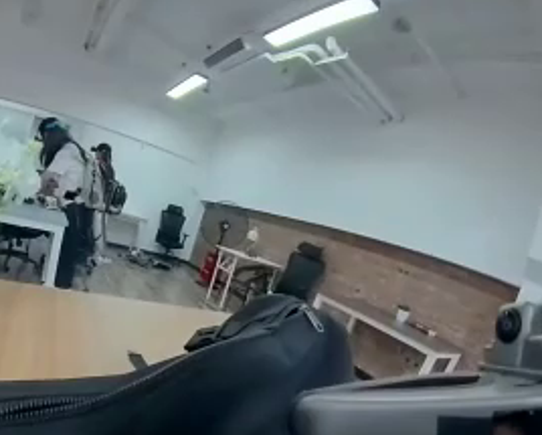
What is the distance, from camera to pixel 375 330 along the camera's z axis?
9.132ft

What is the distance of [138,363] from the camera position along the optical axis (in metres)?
0.386

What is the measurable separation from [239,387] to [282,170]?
4.362 meters

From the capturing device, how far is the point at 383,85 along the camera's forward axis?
354.5cm

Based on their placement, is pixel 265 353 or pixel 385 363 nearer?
pixel 265 353

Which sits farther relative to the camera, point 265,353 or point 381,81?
point 381,81

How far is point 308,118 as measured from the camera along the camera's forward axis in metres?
4.373

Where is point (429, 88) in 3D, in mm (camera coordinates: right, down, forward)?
(1654, -1398, 3201)

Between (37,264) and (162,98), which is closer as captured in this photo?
(37,264)

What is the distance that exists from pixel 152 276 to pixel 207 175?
7.888ft

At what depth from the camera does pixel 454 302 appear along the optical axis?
8.286 feet

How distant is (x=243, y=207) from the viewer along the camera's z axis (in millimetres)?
4810

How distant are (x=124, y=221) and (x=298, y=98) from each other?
128.72 inches

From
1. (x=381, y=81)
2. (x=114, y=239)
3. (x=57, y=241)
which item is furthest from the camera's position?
(x=114, y=239)

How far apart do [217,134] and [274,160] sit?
1820 millimetres

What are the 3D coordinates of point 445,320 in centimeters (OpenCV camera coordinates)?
(158.4, 81.7, 251.6)

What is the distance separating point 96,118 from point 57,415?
19.173 feet

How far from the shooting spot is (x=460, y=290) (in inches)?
99.46

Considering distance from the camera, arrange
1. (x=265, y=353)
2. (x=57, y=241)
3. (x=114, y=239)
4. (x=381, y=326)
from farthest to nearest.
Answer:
(x=114, y=239) → (x=381, y=326) → (x=57, y=241) → (x=265, y=353)

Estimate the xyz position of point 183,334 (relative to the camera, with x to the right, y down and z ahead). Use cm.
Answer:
(-17.3, 23.1, 55.9)

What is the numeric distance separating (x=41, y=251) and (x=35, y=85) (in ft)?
10.255

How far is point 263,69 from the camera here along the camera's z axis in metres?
4.027

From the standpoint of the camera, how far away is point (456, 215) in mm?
2710
